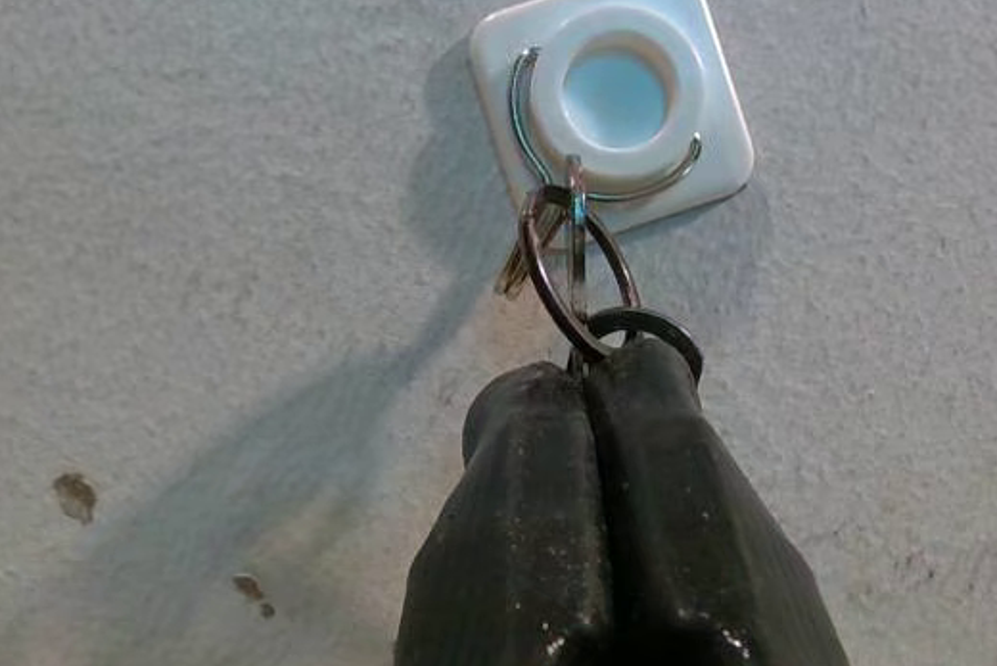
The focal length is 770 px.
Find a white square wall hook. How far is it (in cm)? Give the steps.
Location: (606, 70)
Edge pixels: (493, 141), (725, 68)
Span in the image = sqrt((725 - 493)^2 + (141 - 68)^2) = 243 px
True span: about 4.4 cm
Distance = focal length * true span / span in the image = 770 * 4.4 / 243 = 13.9 cm
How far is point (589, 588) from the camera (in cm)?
6.0
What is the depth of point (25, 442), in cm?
14.6
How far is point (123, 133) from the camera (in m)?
0.141
